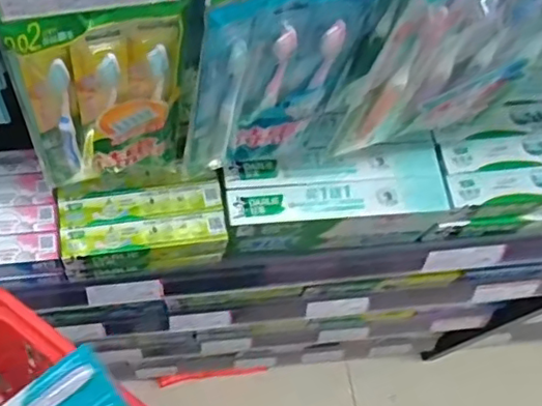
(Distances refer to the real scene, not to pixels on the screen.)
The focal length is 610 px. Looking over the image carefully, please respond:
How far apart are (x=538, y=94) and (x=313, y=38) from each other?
0.391m

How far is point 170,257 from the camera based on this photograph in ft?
2.304

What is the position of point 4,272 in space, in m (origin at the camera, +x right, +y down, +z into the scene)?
(-0.297, 0.077, 0.636)

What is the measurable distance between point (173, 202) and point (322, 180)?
0.165 m

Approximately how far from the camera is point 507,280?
1007 mm

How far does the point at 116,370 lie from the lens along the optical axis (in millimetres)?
1203

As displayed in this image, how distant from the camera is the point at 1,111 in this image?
546mm

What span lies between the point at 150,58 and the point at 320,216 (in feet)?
0.997

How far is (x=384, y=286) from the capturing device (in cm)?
97.6

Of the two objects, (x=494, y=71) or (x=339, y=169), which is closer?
(x=494, y=71)

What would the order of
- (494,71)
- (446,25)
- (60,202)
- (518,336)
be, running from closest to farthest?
(446,25), (494,71), (60,202), (518,336)

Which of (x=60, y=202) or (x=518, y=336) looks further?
(x=518, y=336)

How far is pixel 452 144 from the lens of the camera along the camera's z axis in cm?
75.7

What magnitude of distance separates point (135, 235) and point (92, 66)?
0.851 ft

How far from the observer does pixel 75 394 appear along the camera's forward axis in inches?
18.21

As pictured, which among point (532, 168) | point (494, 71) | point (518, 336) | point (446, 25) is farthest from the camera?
point (518, 336)

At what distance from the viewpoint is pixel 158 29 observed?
0.440 metres

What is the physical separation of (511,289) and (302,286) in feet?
1.068

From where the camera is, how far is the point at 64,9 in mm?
332

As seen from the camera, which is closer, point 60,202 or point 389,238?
point 60,202

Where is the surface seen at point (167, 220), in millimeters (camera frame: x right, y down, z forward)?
(-116, 19, 674)

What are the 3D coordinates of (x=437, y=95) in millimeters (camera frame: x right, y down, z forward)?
(136, -91, 591)

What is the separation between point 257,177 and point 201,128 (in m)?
0.162
